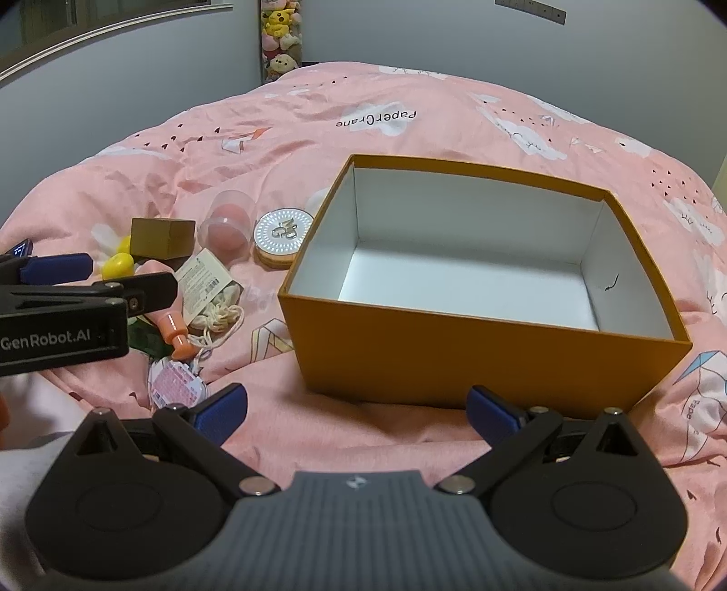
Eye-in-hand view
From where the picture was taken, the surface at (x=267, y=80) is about 1.828m away.
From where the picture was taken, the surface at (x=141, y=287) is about 0.139m away.
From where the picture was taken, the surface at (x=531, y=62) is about 1.412m away.
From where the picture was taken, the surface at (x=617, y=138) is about 0.822m away.
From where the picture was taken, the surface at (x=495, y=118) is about 0.692m away.
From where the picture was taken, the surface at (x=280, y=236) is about 0.369m away.
